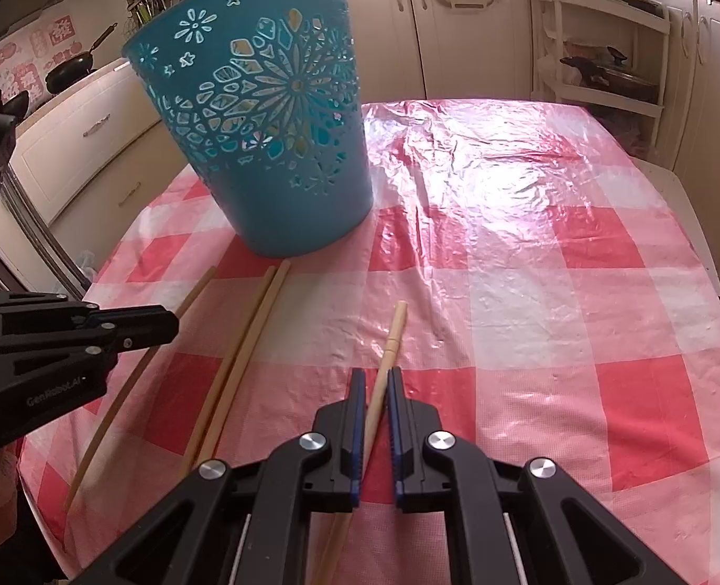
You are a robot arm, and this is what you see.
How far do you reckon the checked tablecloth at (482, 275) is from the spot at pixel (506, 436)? The distance is about 8.1 cm.
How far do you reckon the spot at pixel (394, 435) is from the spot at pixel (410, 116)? The distance is about 31.9 cm.
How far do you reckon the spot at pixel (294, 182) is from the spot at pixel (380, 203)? The distance is about 7.3 cm.
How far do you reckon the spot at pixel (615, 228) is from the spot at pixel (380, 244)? The distance is about 15.2 cm.
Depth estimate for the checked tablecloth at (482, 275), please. It's about 15.4 cm away.
